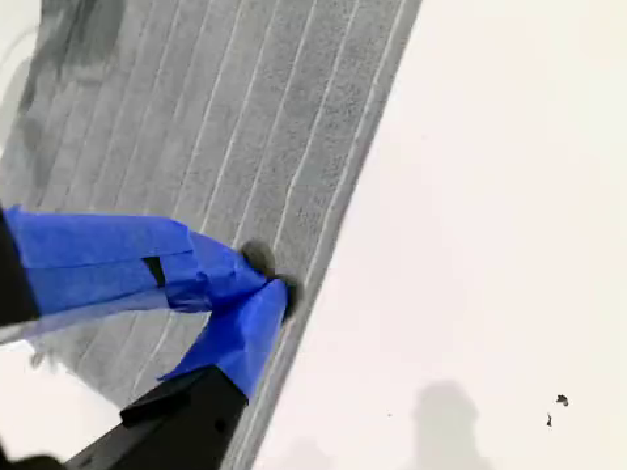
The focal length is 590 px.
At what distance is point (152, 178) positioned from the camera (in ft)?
1.17

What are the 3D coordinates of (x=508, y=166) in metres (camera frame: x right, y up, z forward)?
(0.075, 0.026, 0.225)

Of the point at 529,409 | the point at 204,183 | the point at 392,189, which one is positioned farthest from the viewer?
the point at 204,183

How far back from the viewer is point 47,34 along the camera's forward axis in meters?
0.46

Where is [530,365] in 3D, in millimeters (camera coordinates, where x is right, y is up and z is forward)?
(76, -46, 208)

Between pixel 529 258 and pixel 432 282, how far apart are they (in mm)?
39

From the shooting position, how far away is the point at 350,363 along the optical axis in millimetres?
253

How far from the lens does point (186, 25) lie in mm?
359

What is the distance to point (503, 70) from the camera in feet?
0.77

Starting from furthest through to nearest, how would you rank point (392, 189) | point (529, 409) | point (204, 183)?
point (204, 183) → point (392, 189) → point (529, 409)

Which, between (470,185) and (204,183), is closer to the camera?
(470,185)

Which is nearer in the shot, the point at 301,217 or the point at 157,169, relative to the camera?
the point at 301,217

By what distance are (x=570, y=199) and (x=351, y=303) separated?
3.87 inches

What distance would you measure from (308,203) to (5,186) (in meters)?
0.30

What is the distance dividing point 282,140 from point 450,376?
14.2 cm

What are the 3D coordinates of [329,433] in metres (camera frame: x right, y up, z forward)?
(0.007, -0.085, 0.253)

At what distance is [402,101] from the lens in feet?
0.85

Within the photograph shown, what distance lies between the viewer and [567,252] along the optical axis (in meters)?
0.21

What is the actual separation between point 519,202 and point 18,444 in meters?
0.35

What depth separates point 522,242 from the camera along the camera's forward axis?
217mm

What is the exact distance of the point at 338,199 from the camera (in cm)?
27.1

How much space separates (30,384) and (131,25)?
24.5 centimetres

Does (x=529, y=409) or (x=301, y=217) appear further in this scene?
(x=301, y=217)
